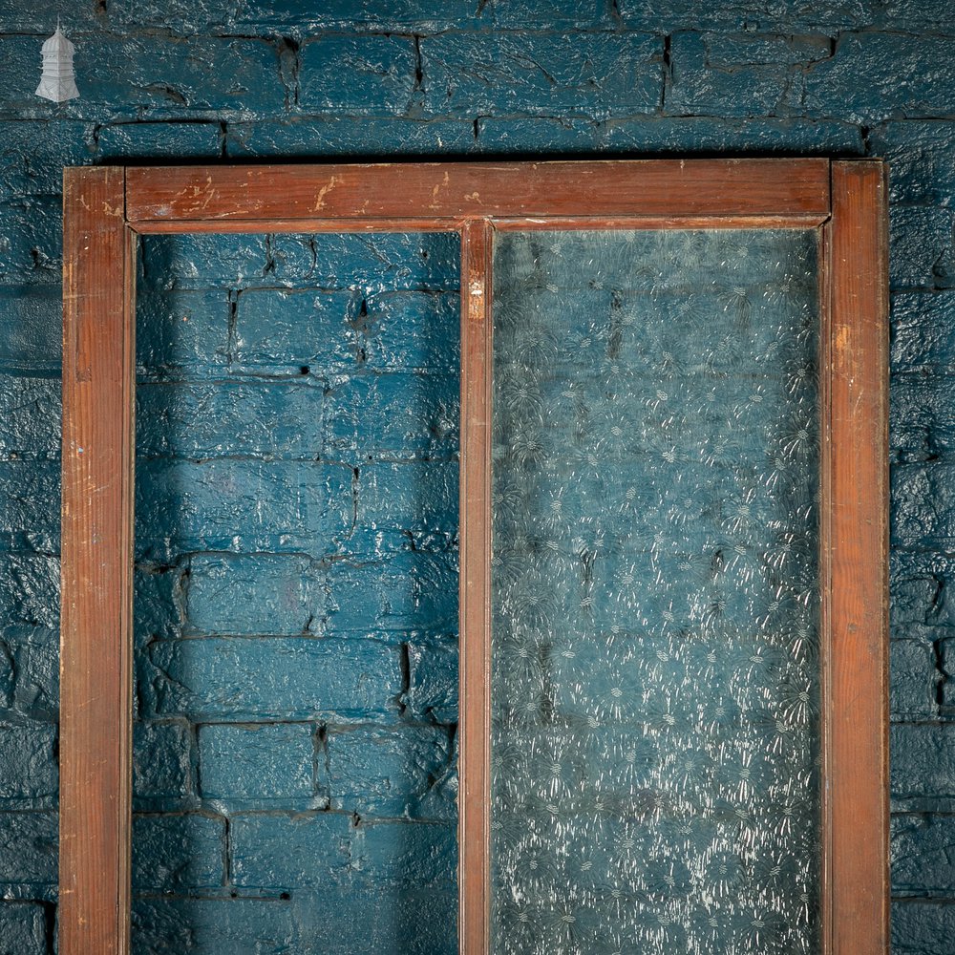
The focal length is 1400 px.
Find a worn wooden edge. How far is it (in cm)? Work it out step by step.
Pixel: (480, 187)
Edge pixels: (127, 192), (829, 182)
Apparent size = √((829 - 127)² + (192 - 182)²) = 702 px
Physical size ≈ 62.0 cm
Depth = focal length × physical size / apparent size = 1400 × 62.0 / 702 = 123.6 cm
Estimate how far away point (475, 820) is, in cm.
120.3
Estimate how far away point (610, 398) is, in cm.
123.7
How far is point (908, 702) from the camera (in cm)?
125.7
